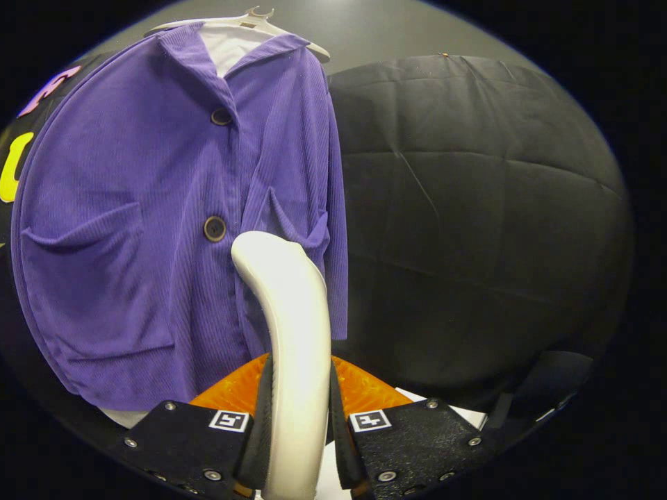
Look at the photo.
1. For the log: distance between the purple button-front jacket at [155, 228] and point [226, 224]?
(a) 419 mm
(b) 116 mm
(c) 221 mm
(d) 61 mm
(d) 61 mm
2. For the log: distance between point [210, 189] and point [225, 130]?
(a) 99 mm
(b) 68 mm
(b) 68 mm
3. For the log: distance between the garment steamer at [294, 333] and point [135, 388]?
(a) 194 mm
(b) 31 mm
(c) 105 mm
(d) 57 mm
(a) 194 mm
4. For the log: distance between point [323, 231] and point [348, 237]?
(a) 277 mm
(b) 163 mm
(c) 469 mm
(c) 469 mm
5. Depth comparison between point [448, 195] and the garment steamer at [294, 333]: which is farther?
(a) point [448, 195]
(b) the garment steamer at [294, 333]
(a) point [448, 195]
